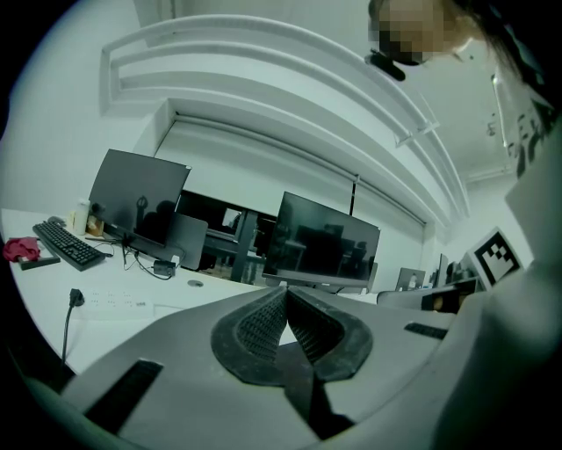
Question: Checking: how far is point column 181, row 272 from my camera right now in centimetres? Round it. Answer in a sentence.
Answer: The scene depth at point column 181, row 272 is 48 centimeters.

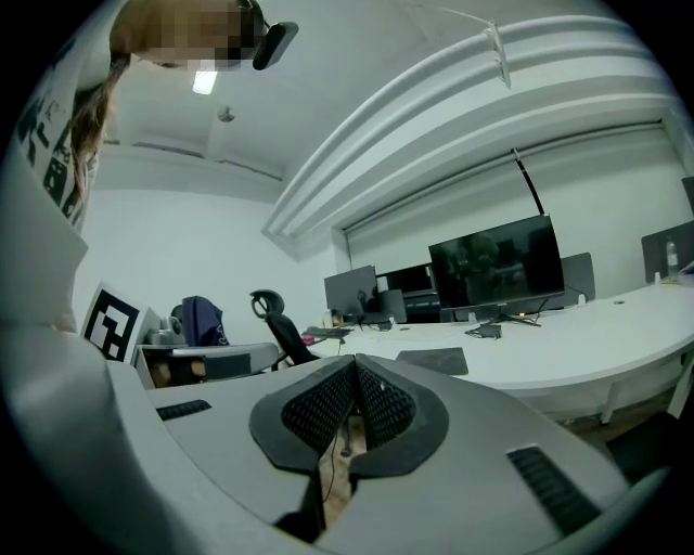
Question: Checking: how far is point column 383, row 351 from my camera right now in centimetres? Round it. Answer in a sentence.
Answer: The scene depth at point column 383, row 351 is 70 centimeters.

